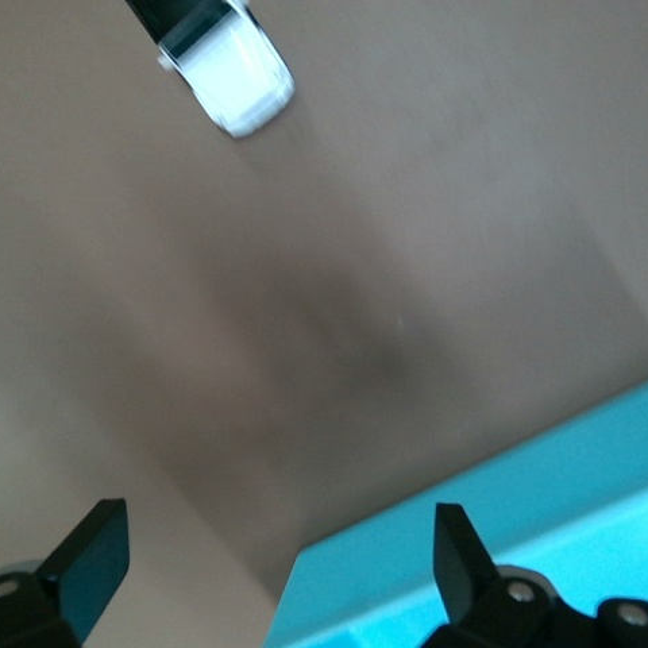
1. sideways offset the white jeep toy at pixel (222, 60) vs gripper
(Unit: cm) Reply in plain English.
The TCP must translate sideways to align with the white jeep toy at pixel (222, 60), by 4.0 centimeters to the left.
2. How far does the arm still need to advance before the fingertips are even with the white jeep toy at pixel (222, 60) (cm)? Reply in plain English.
The forward distance from the fingertips along the gripper's pointing direction to the white jeep toy at pixel (222, 60) is 13.3 centimeters.
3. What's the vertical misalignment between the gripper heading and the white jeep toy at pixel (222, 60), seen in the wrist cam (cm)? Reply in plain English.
Looking through the wrist camera, the vertical separation between the gripper's forward line and the white jeep toy at pixel (222, 60) is 18.6 centimeters up.
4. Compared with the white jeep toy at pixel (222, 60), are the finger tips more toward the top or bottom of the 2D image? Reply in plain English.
The finger tips are closer to the bottom edge than the white jeep toy at pixel (222, 60).
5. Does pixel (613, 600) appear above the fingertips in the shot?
No.
